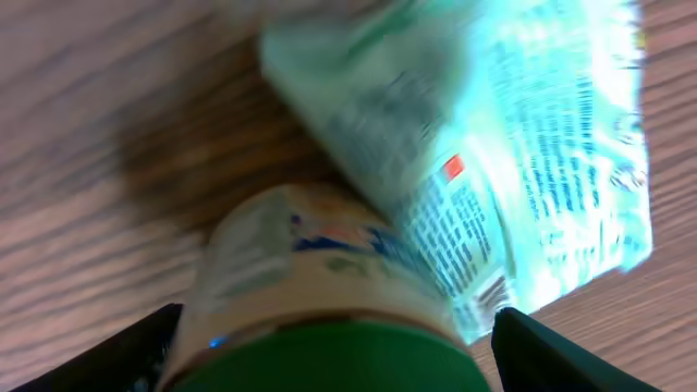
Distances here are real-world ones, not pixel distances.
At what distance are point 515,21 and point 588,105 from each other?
3.6cm

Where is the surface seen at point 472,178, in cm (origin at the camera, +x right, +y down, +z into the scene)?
(3.7, -0.5, 10.4)

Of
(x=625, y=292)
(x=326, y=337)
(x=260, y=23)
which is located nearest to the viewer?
(x=326, y=337)

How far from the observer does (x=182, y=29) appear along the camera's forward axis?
9.0 cm

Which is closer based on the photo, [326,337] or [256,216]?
[326,337]

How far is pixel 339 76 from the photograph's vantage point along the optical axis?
96 mm

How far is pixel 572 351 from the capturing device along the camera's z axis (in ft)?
0.222

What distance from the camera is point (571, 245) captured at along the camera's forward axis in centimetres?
11.9

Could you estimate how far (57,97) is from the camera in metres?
0.092

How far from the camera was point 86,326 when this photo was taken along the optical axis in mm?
122

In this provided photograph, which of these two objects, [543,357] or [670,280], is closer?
[543,357]

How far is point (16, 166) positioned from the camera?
0.098m

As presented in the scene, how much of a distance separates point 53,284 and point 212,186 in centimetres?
6.3

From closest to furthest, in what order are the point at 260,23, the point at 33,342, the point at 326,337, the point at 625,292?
the point at 326,337 < the point at 260,23 < the point at 33,342 < the point at 625,292

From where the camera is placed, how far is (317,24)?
9.4 centimetres

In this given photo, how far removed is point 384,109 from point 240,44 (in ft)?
0.139

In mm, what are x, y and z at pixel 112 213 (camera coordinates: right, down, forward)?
(-71, 6, 107)

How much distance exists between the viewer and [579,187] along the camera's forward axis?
0.113 meters

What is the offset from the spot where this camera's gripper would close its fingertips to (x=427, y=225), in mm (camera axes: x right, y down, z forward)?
(25, -25, 11)

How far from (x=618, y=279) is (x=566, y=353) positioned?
0.369ft

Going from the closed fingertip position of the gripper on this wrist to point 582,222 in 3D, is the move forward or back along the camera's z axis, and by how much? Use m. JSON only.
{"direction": "forward", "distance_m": 0.022}

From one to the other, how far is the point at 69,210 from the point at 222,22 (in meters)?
0.073

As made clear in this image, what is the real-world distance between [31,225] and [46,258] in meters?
0.012

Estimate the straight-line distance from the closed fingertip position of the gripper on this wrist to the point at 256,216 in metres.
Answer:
0.038

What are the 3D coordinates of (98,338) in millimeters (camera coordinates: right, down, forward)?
(-88, 51, 125)

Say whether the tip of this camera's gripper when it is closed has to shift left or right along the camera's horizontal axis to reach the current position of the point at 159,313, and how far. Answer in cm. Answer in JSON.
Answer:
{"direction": "left", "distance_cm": 4.4}
